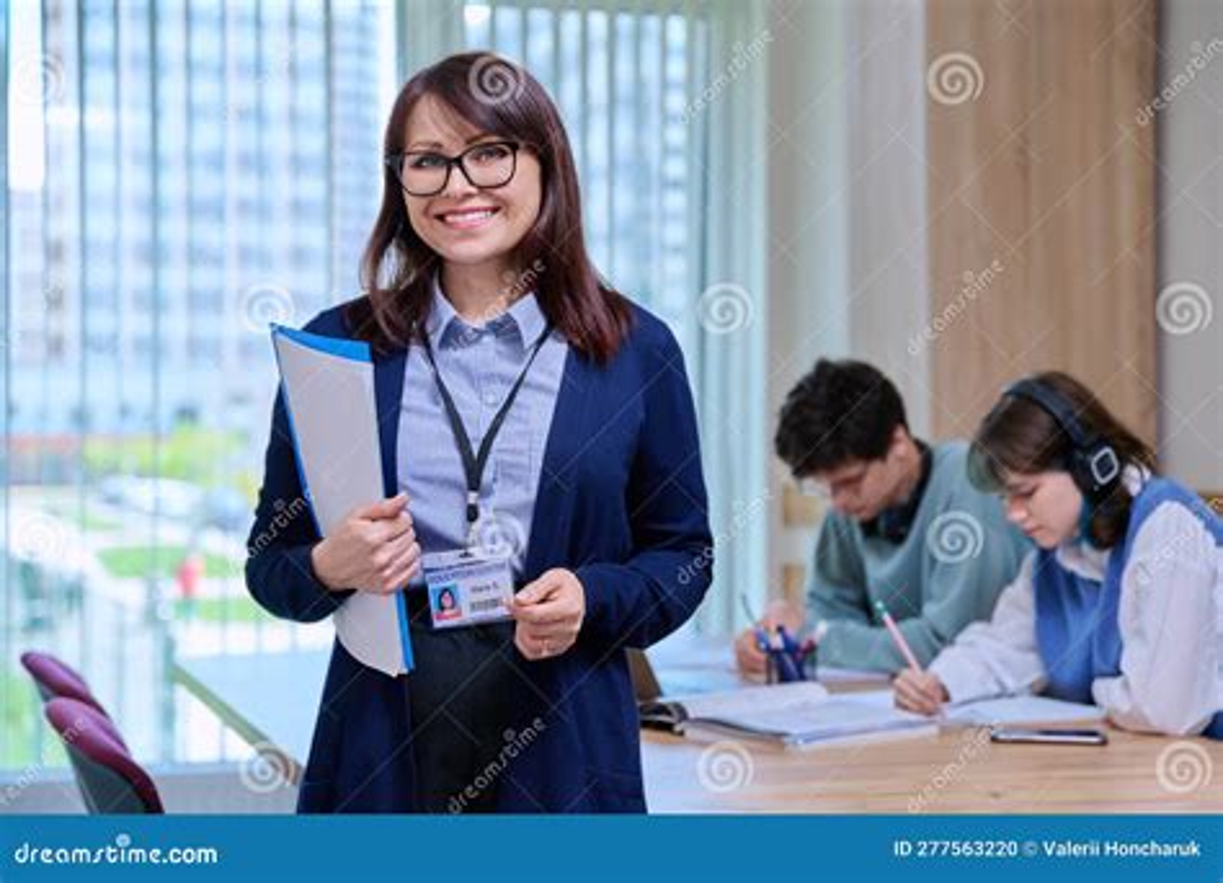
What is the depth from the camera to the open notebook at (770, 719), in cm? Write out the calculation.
Edges: (645, 726), (895, 704)
Actual span parallel to the image plane ≈ 29.7 cm
Span in pixels = √((895 − 645)² + (726 − 704)²) = 251 px
Focal length ≈ 3500 px
Depth = focal length × actual span / span in pixels = 3500 × 29.7 / 251 = 414.1 cm
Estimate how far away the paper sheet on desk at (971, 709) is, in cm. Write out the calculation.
Edges: (861, 702), (1102, 714)
Actual span parallel to the image plane ≈ 29.1 cm
Span in pixels = √((1102 − 861)² + (714 − 702)²) = 241 px
Depth = focal length × actual span / span in pixels = 3500 × 29.1 / 241 = 422.6 cm
